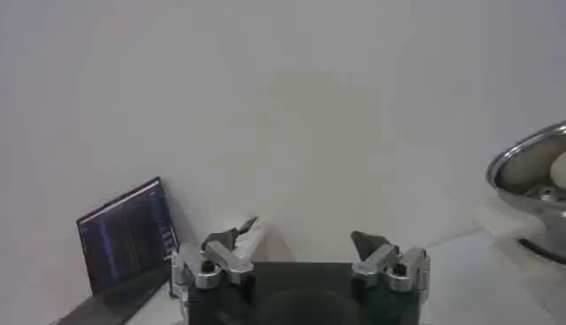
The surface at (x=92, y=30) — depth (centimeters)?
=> The camera is 80.1 cm from the surface at (x=92, y=30).
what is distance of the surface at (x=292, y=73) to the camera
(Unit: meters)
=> Approximately 0.706 m.
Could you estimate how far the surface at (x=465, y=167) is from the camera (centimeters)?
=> The surface at (x=465, y=167) sits about 66.0 cm away.
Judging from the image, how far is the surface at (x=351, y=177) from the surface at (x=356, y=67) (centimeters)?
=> That's roughly 26.0 cm.
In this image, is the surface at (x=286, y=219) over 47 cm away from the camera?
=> yes
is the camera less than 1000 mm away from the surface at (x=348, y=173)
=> yes
